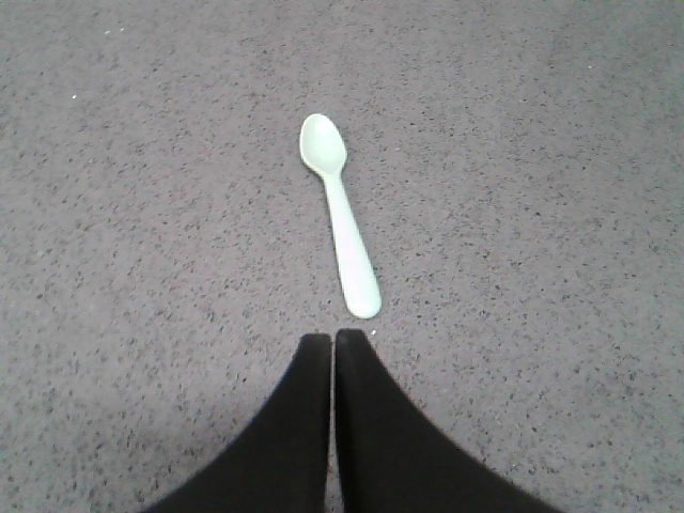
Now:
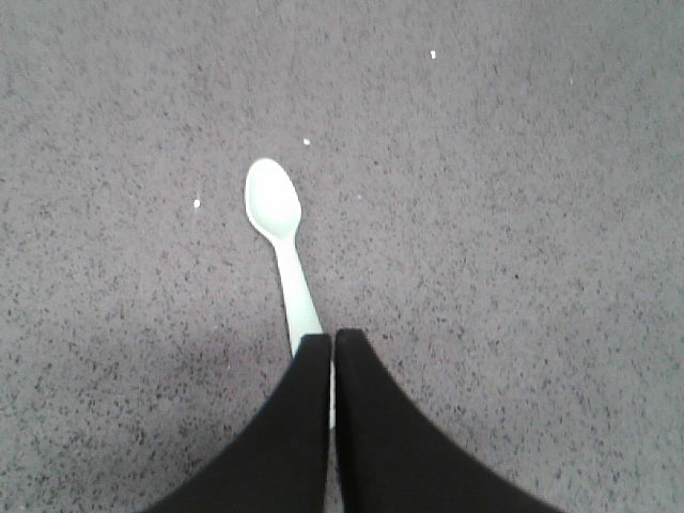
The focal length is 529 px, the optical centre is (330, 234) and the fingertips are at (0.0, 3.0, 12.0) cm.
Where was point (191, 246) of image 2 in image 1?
[254, 179]
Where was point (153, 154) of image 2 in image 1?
[225, 112]
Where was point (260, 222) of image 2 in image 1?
[312, 161]
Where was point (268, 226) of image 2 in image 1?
[319, 164]
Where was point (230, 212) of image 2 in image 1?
[287, 156]
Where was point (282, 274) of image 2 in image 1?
[329, 202]
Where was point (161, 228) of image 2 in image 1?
[231, 165]
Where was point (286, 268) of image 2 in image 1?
[333, 198]
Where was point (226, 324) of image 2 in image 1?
[282, 238]
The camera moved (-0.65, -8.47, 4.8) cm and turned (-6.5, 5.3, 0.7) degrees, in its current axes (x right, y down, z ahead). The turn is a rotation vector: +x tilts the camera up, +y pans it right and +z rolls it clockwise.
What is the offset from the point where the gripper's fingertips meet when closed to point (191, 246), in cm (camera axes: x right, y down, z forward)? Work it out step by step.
Match in image 1: (254, 179)
Lens distortion: small
Corrected for the turn = (254, 179) rotated by (6.5, -5.3, -0.7) degrees = (200, 117)
Parallax in y = 117 - 246 = -129 px
Pixels from centre = 117 - 234 = -117 px
Depth = (focal length × move down - pixels from centre × move ahead) / parallax = (529 × (-8.47) - (-117) × 4.8) / (-129) = (-4480.63 - (-561.6)) / (-129) = -3919.03 / (-129) = 30.4 cm
Right of the camera = (x - centre x) × depth / focal length = (191 - 330) × 30.4 / 529 = -8.0 cm
Down from the camera = (y - centre y) × depth / focal length = (246 - 234) × 30.4 / 529 = 0.7 cm
Offset = (right, down, depth) - fingertips = (-8.0, 0.7, 30.4) - (0.0, 3.0, 12.0) = (-8.0, -2.3, 18.4) cm
If I closed now, would that point be between the fingertips? no
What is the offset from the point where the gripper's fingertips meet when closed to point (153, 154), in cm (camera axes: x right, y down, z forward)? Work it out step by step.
Match in image 1: (225, 112)
Lens distortion: small
Corrected for the turn = (225, 112) rotated by (6.5, -5.3, -0.7) degrees = (166, 45)
Parallax in y = 45 - 154 = -109 px
Pixels from centre = 45 - 234 = -189 px
Depth = (focal length × move down - pixels from centre × move ahead) / parallax = (529 × (-8.47) - (-189) × 4.8) / (-109) = (-4480.63 - (-907.2)) / (-109) = -3573.43 / (-109) = 32.8 cm
Right of the camera = (x - centre x) × depth / focal length = (153 - 330) × 32.8 / 529 = -11.0 cm
Down from the camera = (y - centre y) × depth / focal length = (154 - 234) × 32.8 / 529 = -5.0 cm
Offset = (right, down, depth) - fingertips = (-11.0, -5.0, 32.8) - (0.0, 3.0, 12.0) = (-11.0, -8.0, 20.8) cm
If I closed now, would that point be between the fingertips? no
